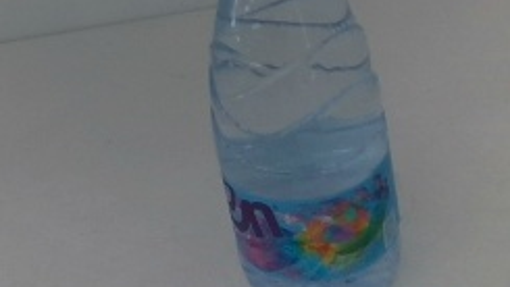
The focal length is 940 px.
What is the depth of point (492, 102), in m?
0.485
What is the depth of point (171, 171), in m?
0.482
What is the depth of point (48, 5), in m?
0.668
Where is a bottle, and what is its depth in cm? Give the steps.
Position in the image: (296, 105)
Opposite edges: (213, 118), (376, 87)
Size in pixels = sqrt((376 - 213)**2 + (118 - 87)**2) = 166 px
True size ~ 6.1 cm
Depth = focal length * true size / size in pixels = 940 * 6.1 / 166 = 34.5 cm
